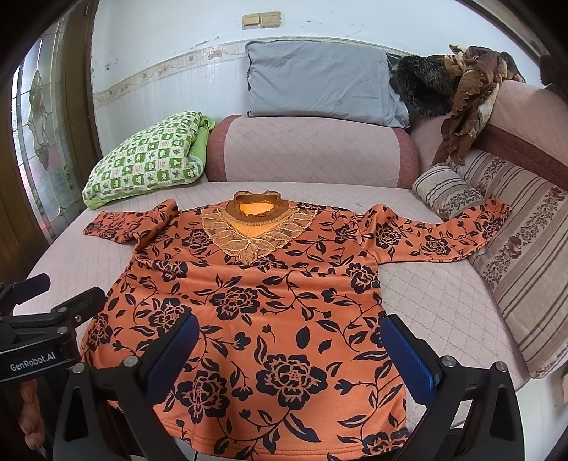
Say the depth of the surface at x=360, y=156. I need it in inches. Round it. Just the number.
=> 27
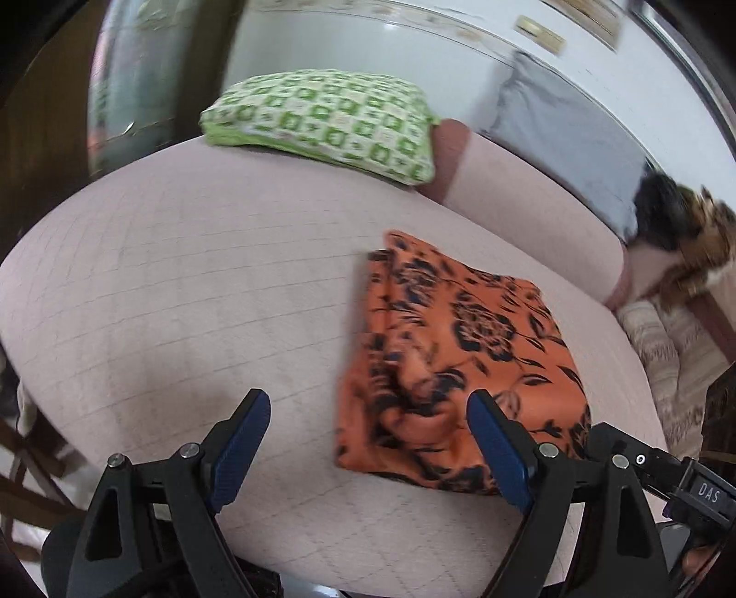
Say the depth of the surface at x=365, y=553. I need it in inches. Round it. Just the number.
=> 5
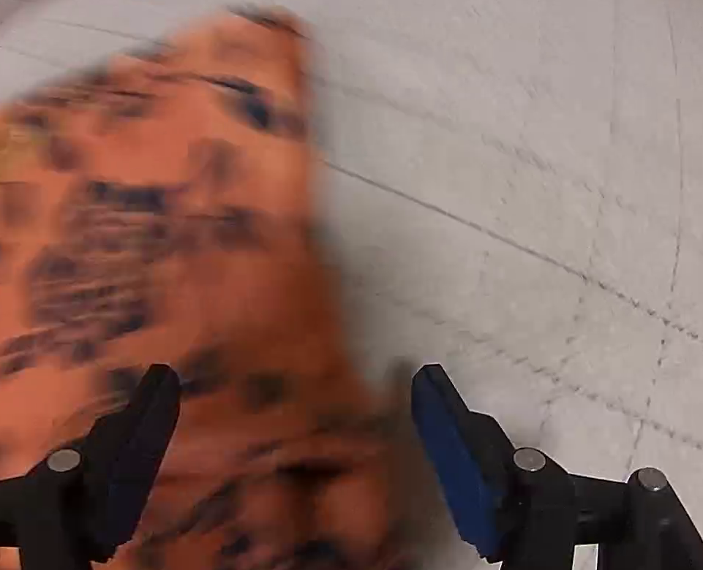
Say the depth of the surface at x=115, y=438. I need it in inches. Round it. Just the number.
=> 3
